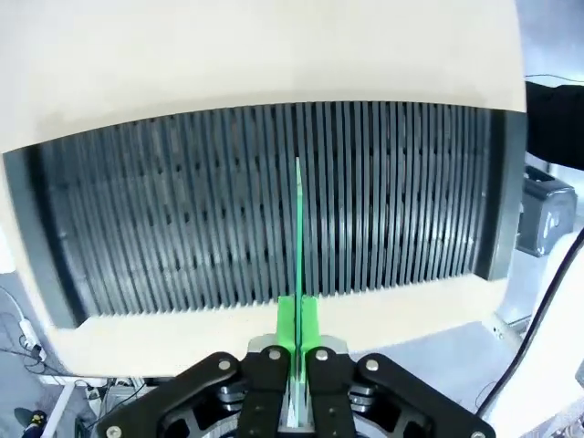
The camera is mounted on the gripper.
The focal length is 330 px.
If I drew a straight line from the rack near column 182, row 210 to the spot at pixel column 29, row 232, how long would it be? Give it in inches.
5.8

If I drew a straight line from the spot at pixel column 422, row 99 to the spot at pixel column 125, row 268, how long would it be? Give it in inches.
12.4

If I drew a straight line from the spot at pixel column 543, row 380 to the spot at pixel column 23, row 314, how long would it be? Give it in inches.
81.7

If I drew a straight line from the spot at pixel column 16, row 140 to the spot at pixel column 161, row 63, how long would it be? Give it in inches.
6.8

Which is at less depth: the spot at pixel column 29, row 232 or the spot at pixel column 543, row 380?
spot at pixel column 29, row 232

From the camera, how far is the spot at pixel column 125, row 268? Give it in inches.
10.6

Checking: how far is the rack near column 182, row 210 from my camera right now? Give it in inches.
10.2

